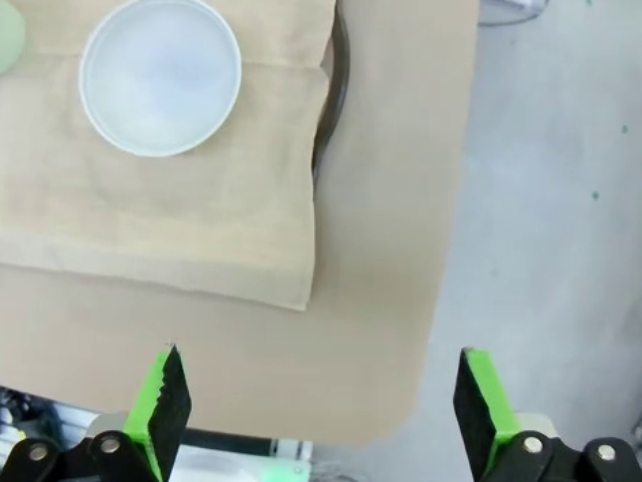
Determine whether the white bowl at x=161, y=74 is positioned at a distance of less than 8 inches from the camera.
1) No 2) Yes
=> 1) No
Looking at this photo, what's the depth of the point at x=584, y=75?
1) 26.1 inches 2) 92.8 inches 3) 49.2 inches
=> 3) 49.2 inches
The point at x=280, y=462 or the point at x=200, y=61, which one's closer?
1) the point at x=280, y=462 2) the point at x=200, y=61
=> 2) the point at x=200, y=61
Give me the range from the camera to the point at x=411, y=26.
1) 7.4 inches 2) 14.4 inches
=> 2) 14.4 inches
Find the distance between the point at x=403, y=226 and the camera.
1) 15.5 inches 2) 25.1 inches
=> 1) 15.5 inches
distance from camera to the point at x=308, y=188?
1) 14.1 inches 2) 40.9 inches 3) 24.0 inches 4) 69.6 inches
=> 1) 14.1 inches
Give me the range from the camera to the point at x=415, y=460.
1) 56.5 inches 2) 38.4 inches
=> 1) 56.5 inches
